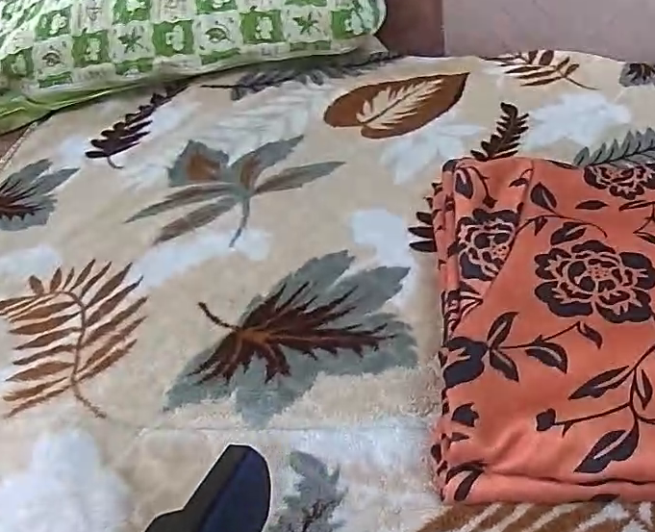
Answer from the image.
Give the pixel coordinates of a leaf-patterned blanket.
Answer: (191, 305)
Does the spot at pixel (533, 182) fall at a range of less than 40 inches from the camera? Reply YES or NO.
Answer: YES.
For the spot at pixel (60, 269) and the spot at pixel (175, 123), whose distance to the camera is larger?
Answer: The spot at pixel (175, 123).
